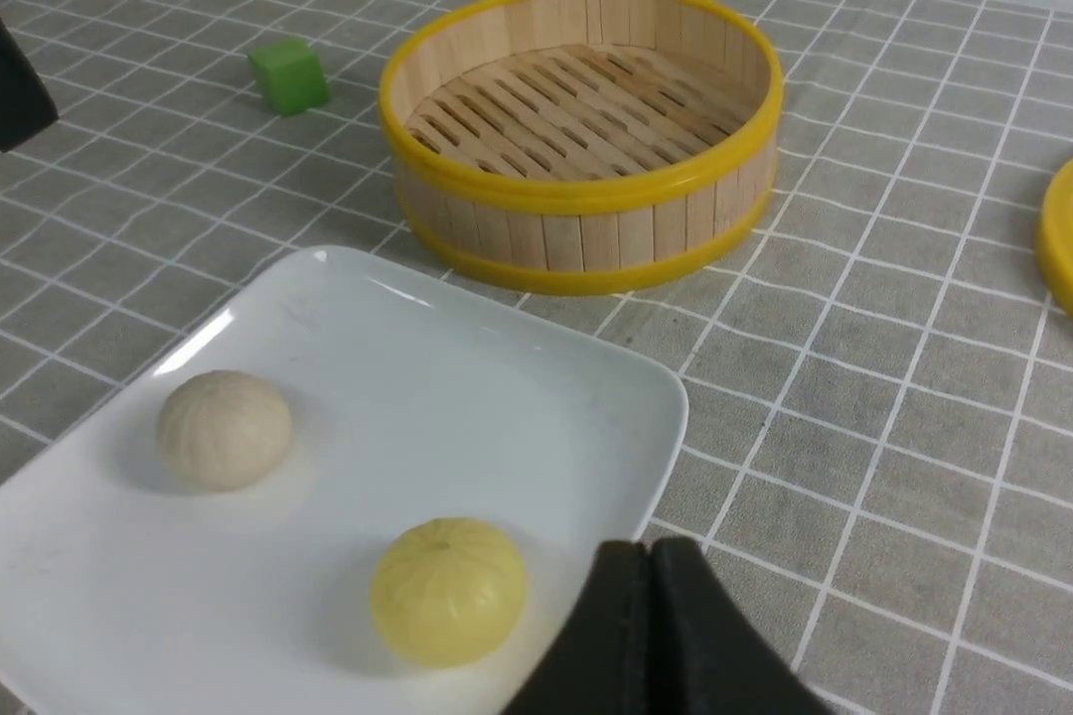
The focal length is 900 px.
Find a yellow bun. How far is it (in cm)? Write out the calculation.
Position in the image: (446, 591)
Opposite edges: (369, 593), (526, 593)
Span in the image = 526 - 369 = 157 px
Real span ≈ 5.4 cm
Distance from the camera = focal length * real span / span in the image = 900 * 5.4 / 157 = 31.0 cm
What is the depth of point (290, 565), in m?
0.350
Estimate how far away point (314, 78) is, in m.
0.574
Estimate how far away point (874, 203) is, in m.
0.477
